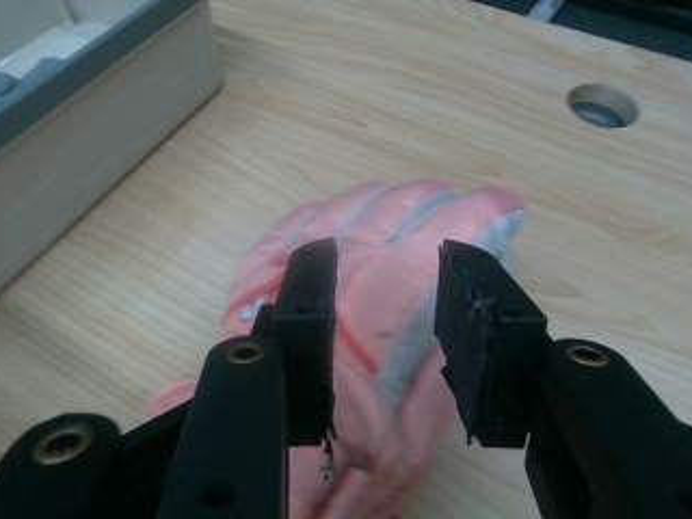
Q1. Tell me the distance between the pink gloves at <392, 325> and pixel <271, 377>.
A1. Best guess: 9.0 centimeters.

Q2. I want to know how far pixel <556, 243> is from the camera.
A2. Somewhere near 27.6 centimeters.

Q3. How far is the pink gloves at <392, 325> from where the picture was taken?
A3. 15.2 centimeters or so.

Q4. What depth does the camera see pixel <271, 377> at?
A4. Close to 6.6 centimeters.

